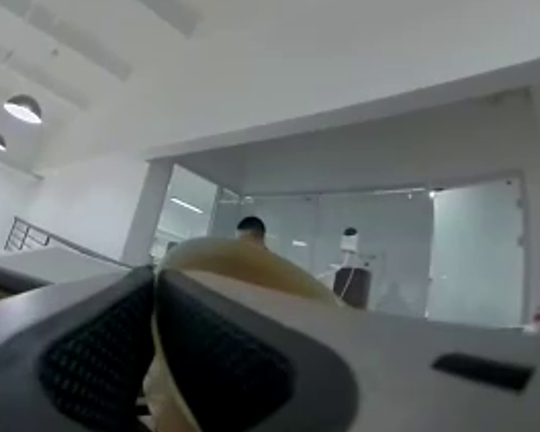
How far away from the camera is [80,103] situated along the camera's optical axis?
4781mm

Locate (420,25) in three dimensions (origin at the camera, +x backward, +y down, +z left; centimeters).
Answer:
(-171.4, -105.7, -100.1)

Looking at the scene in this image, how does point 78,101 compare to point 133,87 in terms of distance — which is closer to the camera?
point 133,87

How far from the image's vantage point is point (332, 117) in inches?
81.50

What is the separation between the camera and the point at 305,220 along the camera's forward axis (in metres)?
4.506

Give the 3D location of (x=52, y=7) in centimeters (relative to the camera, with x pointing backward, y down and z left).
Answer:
(-276.7, -274.3, 279.5)

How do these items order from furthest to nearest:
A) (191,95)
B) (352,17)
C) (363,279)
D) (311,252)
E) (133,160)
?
(311,252)
(133,160)
(191,95)
(352,17)
(363,279)

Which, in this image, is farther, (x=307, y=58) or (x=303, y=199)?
(x=303, y=199)

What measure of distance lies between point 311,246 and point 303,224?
33.2 cm

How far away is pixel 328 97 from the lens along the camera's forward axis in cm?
200.9

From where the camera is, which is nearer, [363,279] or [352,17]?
[363,279]

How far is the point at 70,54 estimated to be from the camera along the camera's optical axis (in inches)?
140.28

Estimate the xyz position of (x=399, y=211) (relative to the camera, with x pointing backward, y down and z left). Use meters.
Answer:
(-3.877, -0.003, -1.524)

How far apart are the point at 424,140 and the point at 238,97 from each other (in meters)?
2.416

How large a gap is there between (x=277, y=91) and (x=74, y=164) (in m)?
4.311

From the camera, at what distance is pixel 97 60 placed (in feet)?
12.063

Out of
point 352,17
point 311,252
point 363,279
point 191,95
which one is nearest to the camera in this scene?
point 363,279

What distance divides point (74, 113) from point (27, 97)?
2478 millimetres

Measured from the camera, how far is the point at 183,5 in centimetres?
296.4

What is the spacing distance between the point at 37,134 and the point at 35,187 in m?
1.312

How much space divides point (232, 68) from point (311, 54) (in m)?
0.873

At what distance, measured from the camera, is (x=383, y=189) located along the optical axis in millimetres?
4029

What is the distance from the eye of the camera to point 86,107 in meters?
4.891
